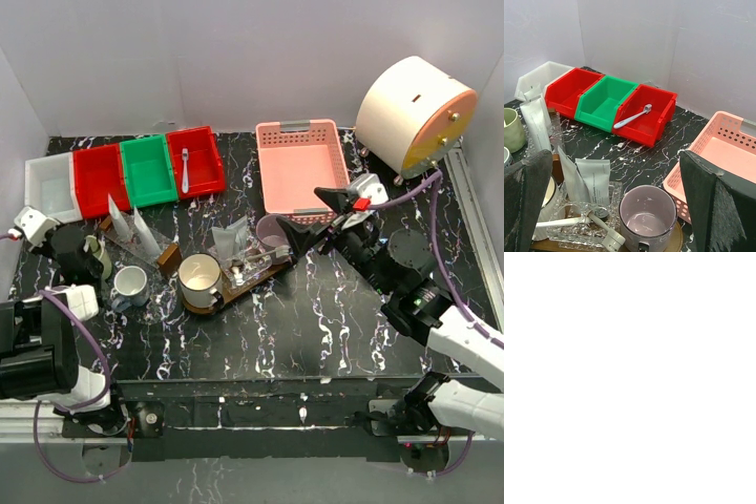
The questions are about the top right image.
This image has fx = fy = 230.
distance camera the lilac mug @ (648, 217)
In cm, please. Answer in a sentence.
Seen from the camera, the lilac mug @ (648, 217) lies at a depth of 41.0 centimetres.
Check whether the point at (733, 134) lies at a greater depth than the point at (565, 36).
No.
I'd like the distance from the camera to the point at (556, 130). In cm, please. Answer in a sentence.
The photo places the point at (556, 130) at a depth of 55.8 centimetres.
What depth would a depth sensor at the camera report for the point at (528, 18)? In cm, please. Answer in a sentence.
The point at (528, 18) lies at roughly 70.7 centimetres from the camera.
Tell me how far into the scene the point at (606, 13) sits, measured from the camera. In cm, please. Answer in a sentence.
Relative to the camera, the point at (606, 13) sits at a depth of 76.7 centimetres.
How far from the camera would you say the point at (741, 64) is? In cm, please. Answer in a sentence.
The distance between the lens and the point at (741, 64) is 57.6 centimetres.
